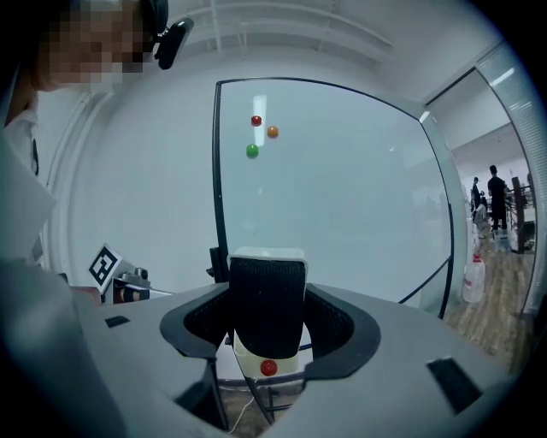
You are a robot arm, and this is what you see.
Is it more than 40 cm from the camera to point [217, 187]? No.
Is it more than 20 cm from the camera to point [318, 111]? Yes.
Is it more than 25 cm from the camera to point [296, 105]? Yes.
